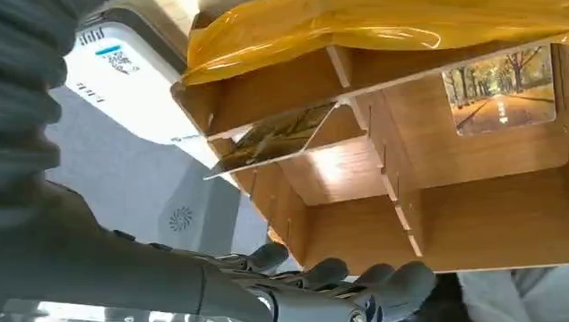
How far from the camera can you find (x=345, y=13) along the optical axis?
17.5cm

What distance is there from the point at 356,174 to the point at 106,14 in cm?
19.5

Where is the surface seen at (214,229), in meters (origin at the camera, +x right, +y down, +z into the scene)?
(-0.244, 0.244, 1.390)

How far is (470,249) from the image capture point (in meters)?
0.23

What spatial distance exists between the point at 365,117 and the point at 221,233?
4.222ft

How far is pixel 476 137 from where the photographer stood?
232 mm

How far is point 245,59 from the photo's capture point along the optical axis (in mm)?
204

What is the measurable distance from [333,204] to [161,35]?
17.5 centimetres

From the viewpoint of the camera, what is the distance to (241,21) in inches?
8.73

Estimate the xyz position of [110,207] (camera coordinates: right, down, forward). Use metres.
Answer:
(-1.233, 0.341, 2.864)

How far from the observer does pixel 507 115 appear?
21.4 centimetres

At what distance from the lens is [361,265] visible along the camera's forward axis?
27.0 centimetres

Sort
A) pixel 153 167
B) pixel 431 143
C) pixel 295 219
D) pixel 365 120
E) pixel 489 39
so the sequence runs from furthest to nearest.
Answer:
1. pixel 153 167
2. pixel 295 219
3. pixel 431 143
4. pixel 365 120
5. pixel 489 39

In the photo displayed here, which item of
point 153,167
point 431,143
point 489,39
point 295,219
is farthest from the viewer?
point 153,167

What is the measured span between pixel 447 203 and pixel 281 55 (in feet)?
0.50

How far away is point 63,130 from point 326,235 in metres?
2.03

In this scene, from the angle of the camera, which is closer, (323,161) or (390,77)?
(390,77)

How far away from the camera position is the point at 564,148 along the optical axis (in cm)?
21.8

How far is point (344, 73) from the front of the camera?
184 millimetres

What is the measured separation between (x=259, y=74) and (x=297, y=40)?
0.190ft

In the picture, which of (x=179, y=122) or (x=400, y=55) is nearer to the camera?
(x=400, y=55)

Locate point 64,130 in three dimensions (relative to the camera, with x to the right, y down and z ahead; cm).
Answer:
(-106.5, -14.7, 198.5)

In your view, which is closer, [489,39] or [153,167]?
[489,39]
